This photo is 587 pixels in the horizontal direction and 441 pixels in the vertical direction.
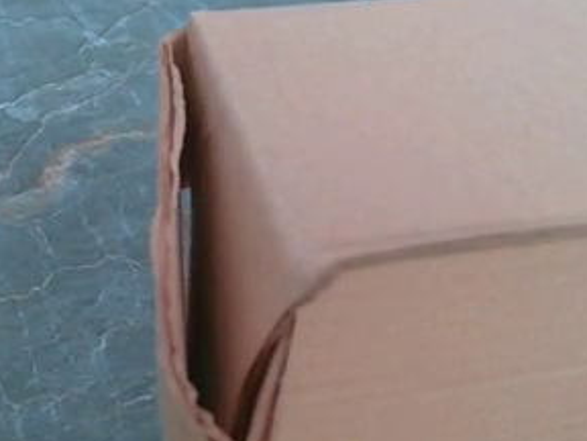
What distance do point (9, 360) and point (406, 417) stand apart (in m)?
0.12

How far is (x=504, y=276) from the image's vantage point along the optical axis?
116 millimetres

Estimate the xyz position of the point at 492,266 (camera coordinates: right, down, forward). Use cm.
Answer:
(2.7, 0.7, 11.4)

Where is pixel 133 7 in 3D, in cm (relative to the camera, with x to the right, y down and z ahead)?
(-6.2, -8.2, 31.0)

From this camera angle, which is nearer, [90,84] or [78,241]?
[78,241]

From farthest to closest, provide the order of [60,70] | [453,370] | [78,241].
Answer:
[60,70] → [78,241] → [453,370]

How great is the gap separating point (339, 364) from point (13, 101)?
0.19 meters

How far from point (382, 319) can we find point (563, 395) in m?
0.04

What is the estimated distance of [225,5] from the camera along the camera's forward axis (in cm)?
32.7

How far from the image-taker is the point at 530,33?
0.10 meters

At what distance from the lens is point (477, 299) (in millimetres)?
117

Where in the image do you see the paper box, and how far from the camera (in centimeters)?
[512,297], 11.9 centimeters

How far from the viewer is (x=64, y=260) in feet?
0.75

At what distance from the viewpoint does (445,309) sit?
0.382 ft

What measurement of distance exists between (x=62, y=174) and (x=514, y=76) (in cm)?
18.7

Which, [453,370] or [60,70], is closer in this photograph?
[453,370]

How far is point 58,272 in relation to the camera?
226 millimetres

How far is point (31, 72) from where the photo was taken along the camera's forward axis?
27.3cm
